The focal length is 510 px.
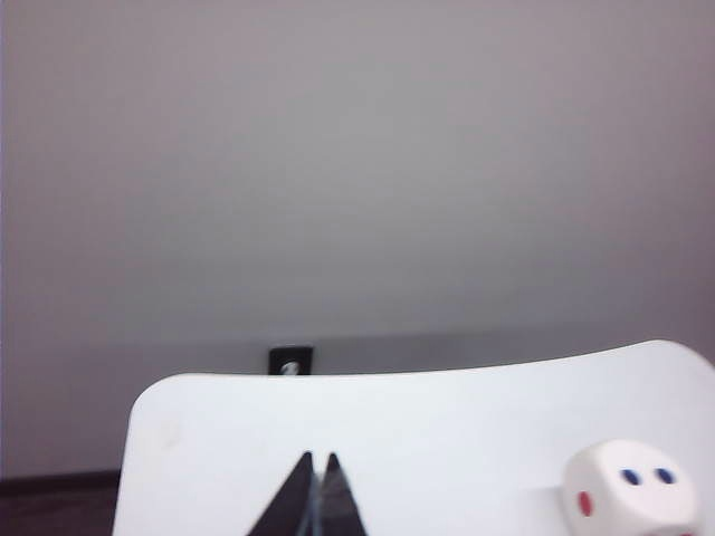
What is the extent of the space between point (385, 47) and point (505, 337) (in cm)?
67.6

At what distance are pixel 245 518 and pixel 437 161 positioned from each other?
0.592 metres

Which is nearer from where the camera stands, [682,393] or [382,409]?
[382,409]

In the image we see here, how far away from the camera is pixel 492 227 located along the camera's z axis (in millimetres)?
925

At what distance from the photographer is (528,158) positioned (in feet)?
2.802

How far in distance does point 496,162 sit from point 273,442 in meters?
0.582

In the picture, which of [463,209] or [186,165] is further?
[463,209]

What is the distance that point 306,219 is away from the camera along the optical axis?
83.6 centimetres

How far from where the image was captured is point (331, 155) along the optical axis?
77.8cm

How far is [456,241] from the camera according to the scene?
928mm

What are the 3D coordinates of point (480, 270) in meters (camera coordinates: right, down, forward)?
(0.221, 0.003, 0.984)

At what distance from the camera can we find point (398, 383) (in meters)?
0.589

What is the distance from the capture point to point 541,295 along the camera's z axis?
3.465 ft

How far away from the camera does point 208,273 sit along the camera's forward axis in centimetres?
86.0

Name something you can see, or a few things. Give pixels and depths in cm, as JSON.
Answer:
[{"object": "small dark fixture", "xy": [292, 360], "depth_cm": 102.9}, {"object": "dice", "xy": [628, 496], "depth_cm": 40.4}]

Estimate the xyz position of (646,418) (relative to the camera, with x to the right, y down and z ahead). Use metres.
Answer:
(0.327, 0.175, 0.598)

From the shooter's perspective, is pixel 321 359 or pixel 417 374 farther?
pixel 321 359

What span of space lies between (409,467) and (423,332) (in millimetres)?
566
